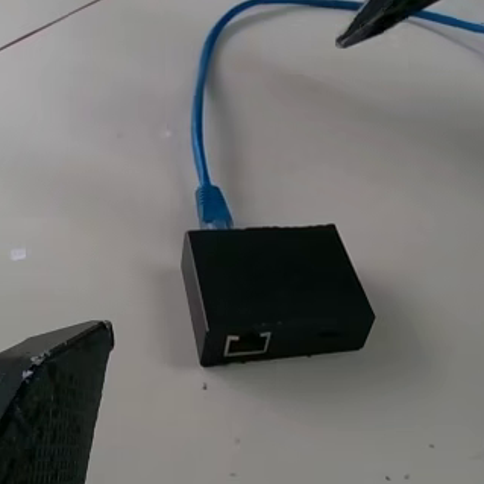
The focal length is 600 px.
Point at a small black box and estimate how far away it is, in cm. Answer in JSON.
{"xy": [273, 292], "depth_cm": 18.9}
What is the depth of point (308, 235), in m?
0.21
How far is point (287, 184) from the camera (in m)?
0.25
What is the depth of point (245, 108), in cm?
28.2
